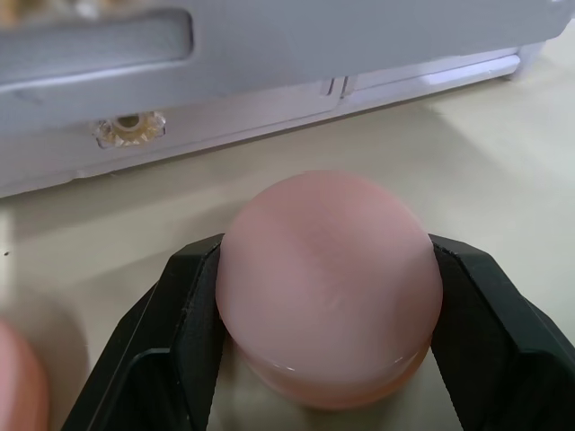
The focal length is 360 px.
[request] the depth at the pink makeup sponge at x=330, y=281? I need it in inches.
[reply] The depth is 3.2 in.
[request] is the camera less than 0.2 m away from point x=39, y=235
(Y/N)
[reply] Y.
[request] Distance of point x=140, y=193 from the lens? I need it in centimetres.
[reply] Somewhere near 11.8 cm.
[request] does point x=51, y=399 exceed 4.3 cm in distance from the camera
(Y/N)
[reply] Y.
